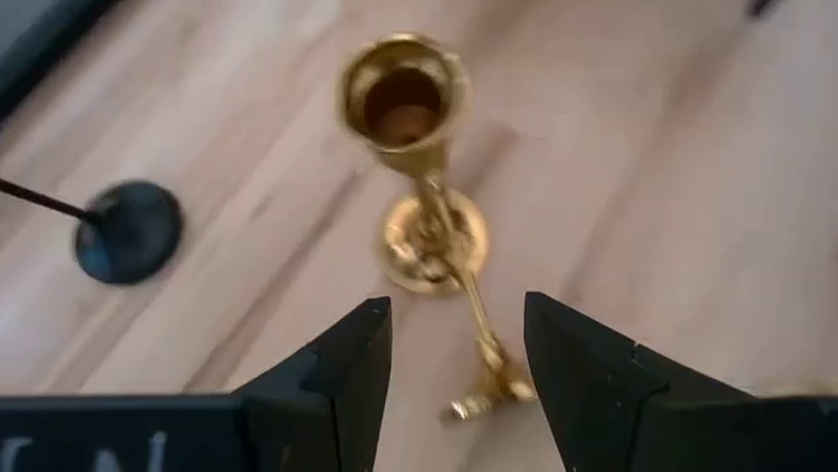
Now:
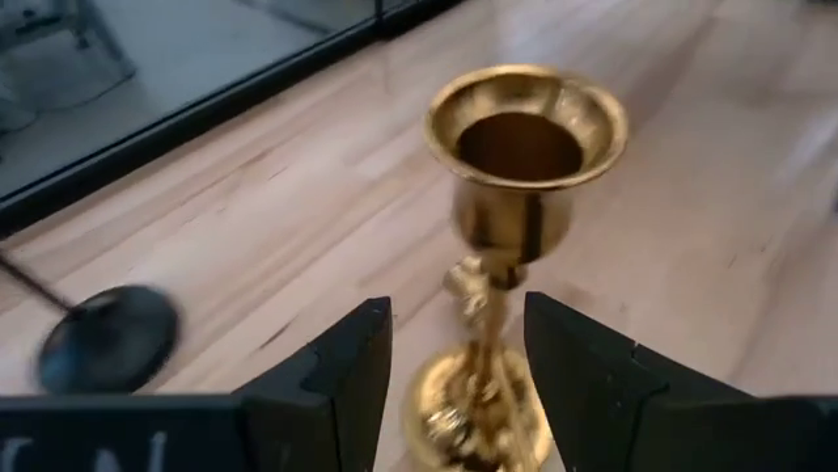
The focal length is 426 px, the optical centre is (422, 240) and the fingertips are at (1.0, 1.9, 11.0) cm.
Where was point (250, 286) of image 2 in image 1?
[225, 171]
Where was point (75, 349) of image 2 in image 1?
[103, 247]
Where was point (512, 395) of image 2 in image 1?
[451, 224]
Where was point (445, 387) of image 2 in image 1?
[405, 227]
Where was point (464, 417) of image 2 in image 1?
[419, 251]
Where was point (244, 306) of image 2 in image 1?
[225, 190]
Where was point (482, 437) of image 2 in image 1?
[437, 261]
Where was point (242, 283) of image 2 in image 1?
[218, 169]
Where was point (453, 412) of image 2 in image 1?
[410, 245]
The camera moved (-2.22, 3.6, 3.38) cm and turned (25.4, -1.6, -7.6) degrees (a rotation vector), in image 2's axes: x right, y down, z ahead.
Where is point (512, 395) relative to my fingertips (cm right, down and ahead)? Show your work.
Match in image 1: (451, 224)
Lens distortion: small
Corrected for the turn = (451, 224) rotated by (-25.4, 1.6, 7.6) degrees = (455, 428)
Shift in x = 455 - 512 = -57 px
Pixels from centre = 455 - 422 = 33 px
Depth = (focal length * move right - pixels from centre * move ahead) / shift = (426 * (-2.22) - 33 * 3.38) / (-57) = (-945.72 - 111.54) / (-57) = -1057.26 / (-57) = 18.5 cm
Right of the camera = (x - centre x) * depth / focal length = (512 - 422) * 18.5 / 426 = 3.9 cm
Down from the camera = (y - centre y) * depth / focal length = (395 - 240) * 18.5 / 426 = 6.7 cm
From the fingertips = (right, down, depth) - fingertips = (3.9, 6.7, 18.5) - (1.0, 1.9, 11.0) = (2.9, 4.8, 7.5) cm
Between the fingers? no
